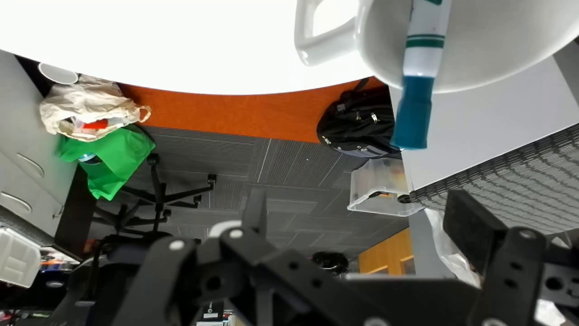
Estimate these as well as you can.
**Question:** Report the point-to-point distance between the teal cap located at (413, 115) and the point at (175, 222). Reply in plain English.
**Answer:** Estimated: 3.338 m.

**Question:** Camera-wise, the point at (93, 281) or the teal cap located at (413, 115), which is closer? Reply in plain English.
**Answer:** The teal cap located at (413, 115) is in front.

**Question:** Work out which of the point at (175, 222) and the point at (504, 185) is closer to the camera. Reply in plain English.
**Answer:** It's the point at (504, 185).

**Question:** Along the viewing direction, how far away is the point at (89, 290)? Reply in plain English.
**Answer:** Its depth is about 1.844 m.

